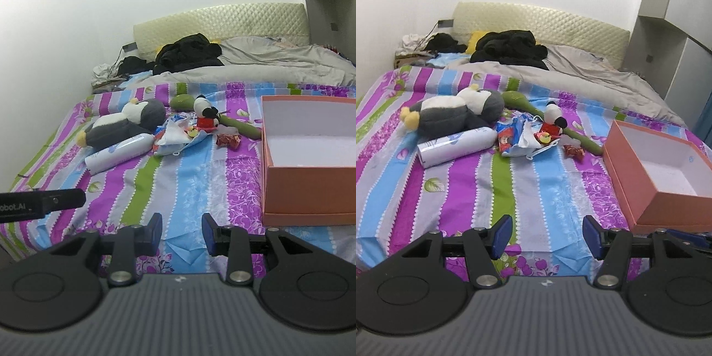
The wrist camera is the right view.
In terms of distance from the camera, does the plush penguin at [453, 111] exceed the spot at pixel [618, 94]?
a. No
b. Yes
a
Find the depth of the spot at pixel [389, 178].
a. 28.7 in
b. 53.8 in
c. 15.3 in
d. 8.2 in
c
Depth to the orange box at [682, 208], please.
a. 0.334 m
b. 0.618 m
a
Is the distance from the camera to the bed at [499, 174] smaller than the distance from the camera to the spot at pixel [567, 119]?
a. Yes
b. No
a
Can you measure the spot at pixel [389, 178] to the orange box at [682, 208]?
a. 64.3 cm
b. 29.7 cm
a
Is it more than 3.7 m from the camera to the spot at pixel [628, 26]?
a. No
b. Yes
a
